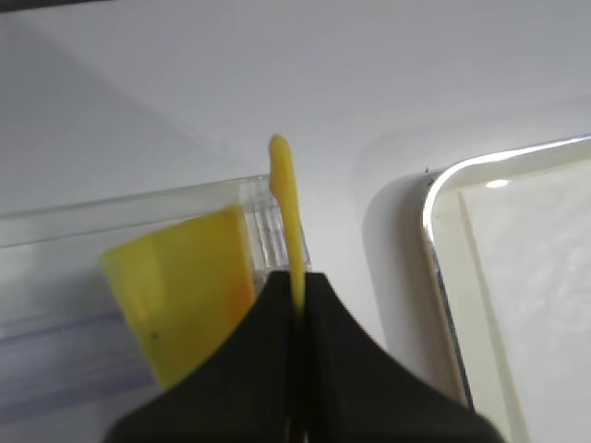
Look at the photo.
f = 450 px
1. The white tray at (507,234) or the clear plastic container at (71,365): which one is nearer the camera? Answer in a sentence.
The clear plastic container is the nearer one.
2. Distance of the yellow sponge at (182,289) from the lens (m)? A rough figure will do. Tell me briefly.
Looks like 0.14 m.
